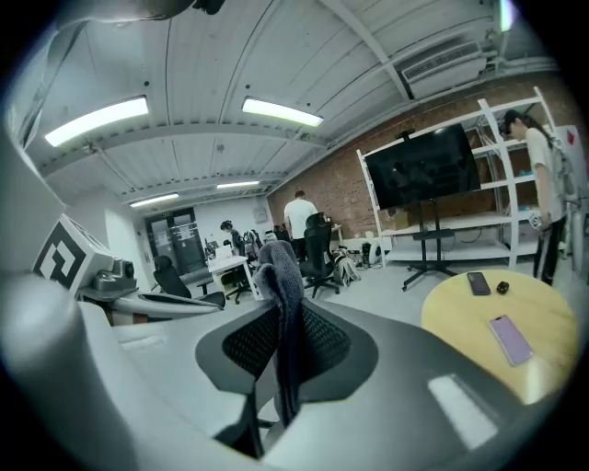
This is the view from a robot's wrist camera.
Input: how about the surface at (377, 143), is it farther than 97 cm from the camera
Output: yes
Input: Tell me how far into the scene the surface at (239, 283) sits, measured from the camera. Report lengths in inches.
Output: 96 in
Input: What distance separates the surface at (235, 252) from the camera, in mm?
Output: 2526 mm
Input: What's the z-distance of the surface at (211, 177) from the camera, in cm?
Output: 328 cm
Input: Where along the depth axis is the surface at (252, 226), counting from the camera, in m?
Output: 5.31 m
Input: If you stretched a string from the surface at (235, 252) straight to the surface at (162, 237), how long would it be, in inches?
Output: 127 in
